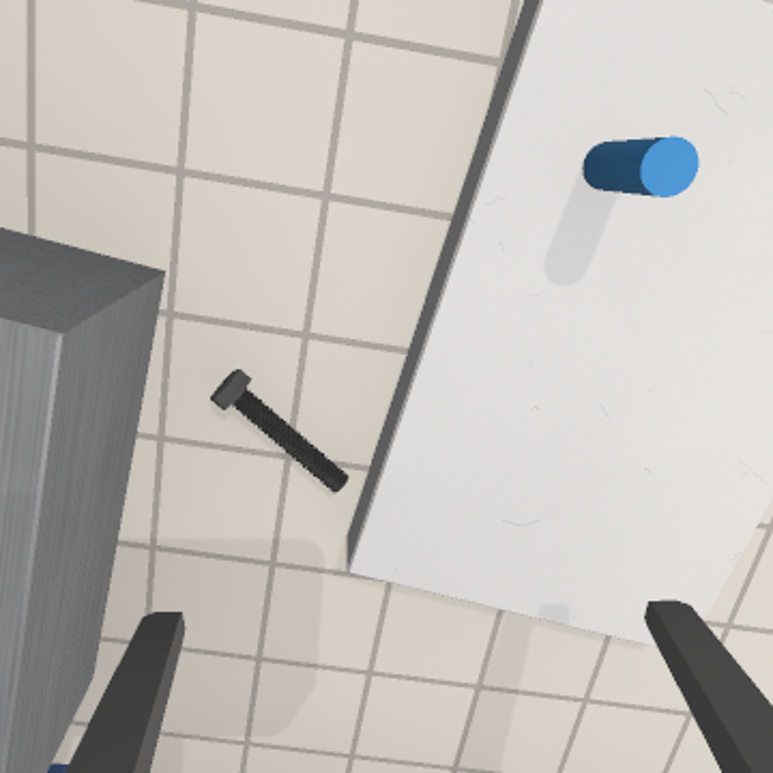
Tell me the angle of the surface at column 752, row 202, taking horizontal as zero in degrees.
0 deg
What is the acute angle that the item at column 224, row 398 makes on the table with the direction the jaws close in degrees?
45 deg
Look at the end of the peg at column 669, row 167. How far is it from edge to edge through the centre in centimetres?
0.8 cm
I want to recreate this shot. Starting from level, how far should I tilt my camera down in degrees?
70 deg
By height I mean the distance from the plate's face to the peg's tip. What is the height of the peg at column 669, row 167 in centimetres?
2.2 cm
